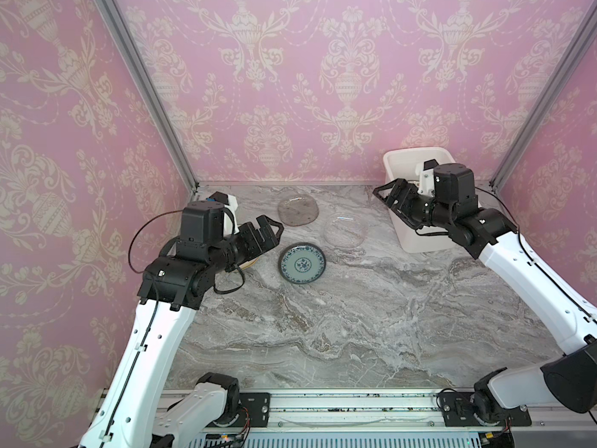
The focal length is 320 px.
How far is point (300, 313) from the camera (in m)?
0.908
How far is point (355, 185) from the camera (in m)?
1.247
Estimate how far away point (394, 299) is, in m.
0.939
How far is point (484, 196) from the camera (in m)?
1.217
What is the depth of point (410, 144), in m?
1.135
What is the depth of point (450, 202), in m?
0.562
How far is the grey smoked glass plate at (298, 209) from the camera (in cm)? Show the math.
Endpoints: (277, 209), (320, 209)
Real size ≈ 15.4 cm
Size in pixels = 320 - 277 = 43 px
Distance = focal length * real size / size in pixels = 320 * 15.4 / 43 = 114.6 cm
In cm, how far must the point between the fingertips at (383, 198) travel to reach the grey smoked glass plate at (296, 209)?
46.7
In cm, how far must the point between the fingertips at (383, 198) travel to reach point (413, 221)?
10.4
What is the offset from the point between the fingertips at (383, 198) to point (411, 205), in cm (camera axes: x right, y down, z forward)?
4.1, 1.9, -9.8
